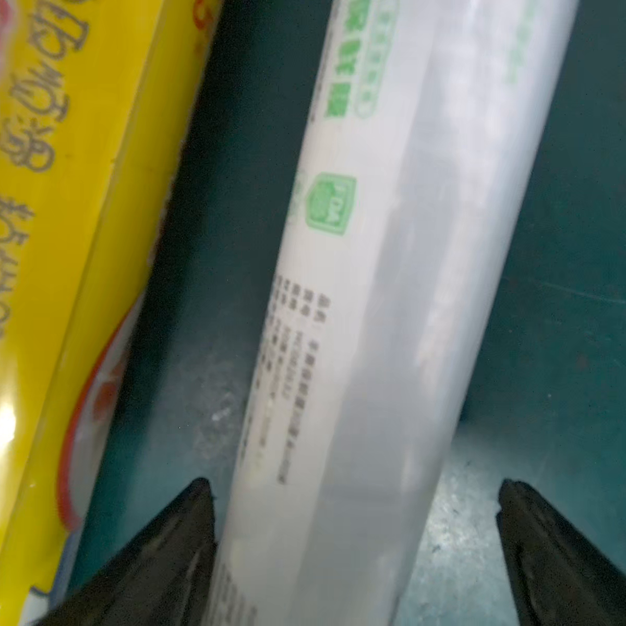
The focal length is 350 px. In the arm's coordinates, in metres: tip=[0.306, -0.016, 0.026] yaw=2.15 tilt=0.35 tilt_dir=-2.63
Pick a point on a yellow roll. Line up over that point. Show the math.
Yellow roll: at (28, 272)
Where the gripper would land: (362, 468)
Gap right in the picture ≈ -0.065 m
Gap up in the picture ≈ 0.059 m
Picture right, in the arm's axes = (cos(yaw), sin(yaw)) = (cos(2.15), sin(2.15)) = (-0.547, 0.837)
Picture up, in the arm's axes = (-sin(yaw), cos(yaw)) = (-0.837, -0.547)
Move = gap right · picture right + gap up · picture up = -0.065 · (-0.547, 0.837) + 0.059 · (-0.837, -0.547) = (-0.014, -0.087) m
New position = tip + move = (0.306, -0.016) + (-0.014, -0.087) = (0.292, -0.103) m
Distance to move = √((-0.014)² + (-0.087)²) = 0.088 m
Lined up to begin with (within 0.02 m)? 0.088 ≥ 0.02, so no
